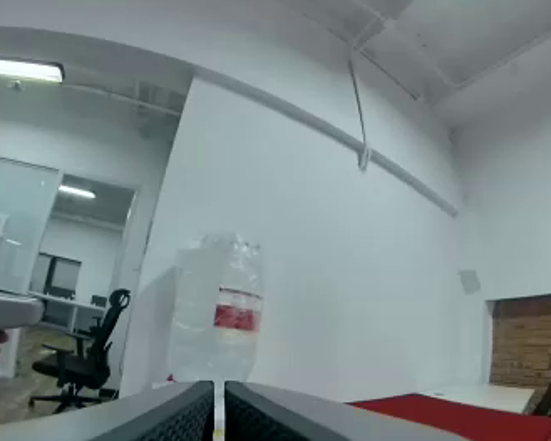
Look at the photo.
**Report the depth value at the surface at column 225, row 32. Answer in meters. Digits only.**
1.21

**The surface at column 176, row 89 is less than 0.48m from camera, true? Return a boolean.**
false

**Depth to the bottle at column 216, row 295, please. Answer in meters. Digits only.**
0.59

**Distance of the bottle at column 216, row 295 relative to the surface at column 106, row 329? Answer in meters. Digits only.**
1.74

